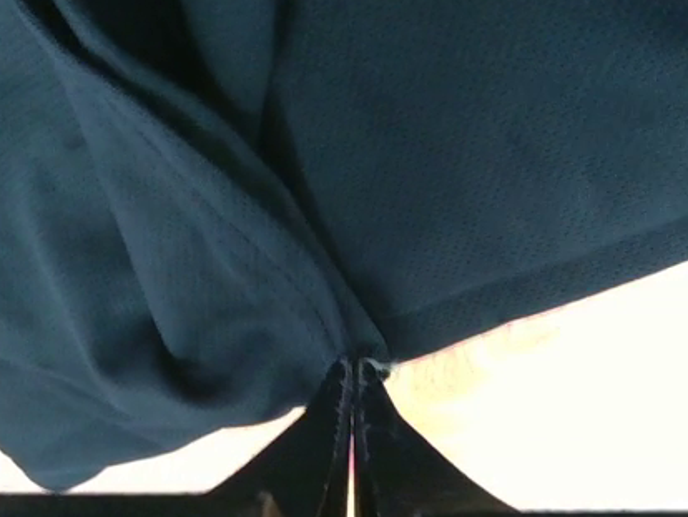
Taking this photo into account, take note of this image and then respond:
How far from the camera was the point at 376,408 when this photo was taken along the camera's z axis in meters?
0.115

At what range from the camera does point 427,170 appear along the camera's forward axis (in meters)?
0.125

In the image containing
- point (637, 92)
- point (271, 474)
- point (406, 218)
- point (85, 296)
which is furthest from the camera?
point (85, 296)

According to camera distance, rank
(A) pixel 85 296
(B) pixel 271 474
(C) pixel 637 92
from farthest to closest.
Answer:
(A) pixel 85 296
(C) pixel 637 92
(B) pixel 271 474

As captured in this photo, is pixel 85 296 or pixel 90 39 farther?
pixel 85 296

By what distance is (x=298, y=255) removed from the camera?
13.2cm

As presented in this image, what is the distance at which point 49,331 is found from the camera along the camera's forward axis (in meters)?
0.171

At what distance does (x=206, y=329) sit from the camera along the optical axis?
15.0 cm

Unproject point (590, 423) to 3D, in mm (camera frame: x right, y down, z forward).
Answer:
(62, 42, 160)

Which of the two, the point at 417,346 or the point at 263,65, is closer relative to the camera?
the point at 263,65

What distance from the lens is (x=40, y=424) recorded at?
0.203 meters

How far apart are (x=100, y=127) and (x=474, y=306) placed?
8.6 cm

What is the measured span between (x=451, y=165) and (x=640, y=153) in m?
0.033

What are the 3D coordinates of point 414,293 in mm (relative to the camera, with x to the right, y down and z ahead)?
(15, 8, 139)

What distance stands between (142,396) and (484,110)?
106mm

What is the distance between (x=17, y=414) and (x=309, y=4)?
0.528 feet

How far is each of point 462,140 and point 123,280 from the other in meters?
0.088

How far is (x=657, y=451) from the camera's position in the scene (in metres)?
0.160

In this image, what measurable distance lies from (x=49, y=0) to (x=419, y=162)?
69 millimetres

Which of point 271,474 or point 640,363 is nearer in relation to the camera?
point 271,474

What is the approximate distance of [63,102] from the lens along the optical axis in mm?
144

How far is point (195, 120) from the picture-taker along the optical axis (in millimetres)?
118

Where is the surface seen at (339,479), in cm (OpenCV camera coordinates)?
(-0.1, 3.0, 8.5)
